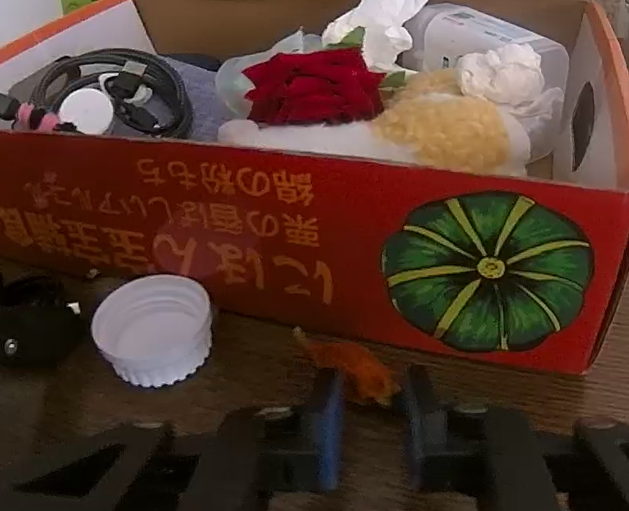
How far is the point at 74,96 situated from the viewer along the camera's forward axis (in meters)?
0.275

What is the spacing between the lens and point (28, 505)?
6.1 cm

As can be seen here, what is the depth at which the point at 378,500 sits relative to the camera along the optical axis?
147 mm

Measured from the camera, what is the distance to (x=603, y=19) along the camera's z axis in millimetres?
254

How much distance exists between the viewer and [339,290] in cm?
18.2

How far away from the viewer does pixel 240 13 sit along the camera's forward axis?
377mm

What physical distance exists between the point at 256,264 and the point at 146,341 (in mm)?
45

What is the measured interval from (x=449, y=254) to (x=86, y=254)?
0.465 ft

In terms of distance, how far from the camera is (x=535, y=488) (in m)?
0.067

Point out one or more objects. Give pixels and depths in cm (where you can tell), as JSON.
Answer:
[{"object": "cap", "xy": [153, 330], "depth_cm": 18.9}, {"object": "small orange scrap", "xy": [358, 370]}]

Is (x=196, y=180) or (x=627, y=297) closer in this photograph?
(x=196, y=180)

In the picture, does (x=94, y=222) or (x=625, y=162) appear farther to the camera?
(x=94, y=222)

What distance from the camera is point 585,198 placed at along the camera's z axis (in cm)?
13.2

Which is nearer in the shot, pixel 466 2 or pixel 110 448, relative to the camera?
pixel 110 448

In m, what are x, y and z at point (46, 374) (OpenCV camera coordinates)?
(-0.098, 0.043, 0.194)

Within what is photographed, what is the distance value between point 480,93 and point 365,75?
0.046 meters

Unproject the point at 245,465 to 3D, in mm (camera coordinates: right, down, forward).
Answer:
(-10, 29, 76)

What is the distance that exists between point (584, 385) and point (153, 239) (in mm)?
152
